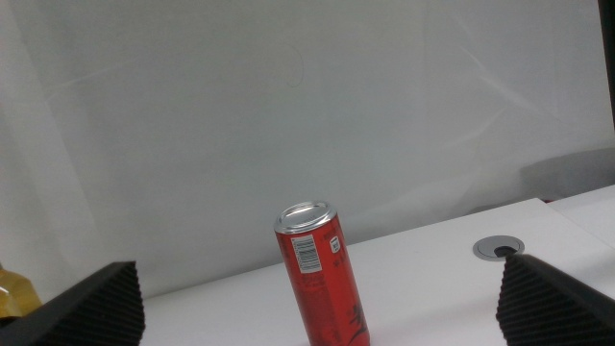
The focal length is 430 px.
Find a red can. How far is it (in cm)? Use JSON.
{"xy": [308, 230], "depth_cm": 33.5}
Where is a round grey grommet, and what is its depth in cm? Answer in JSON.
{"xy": [496, 246], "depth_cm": 50.0}
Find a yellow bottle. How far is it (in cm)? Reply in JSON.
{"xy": [20, 301], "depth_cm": 44.6}
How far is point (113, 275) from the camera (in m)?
0.106
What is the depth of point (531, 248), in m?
0.482
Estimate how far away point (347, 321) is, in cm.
36.3
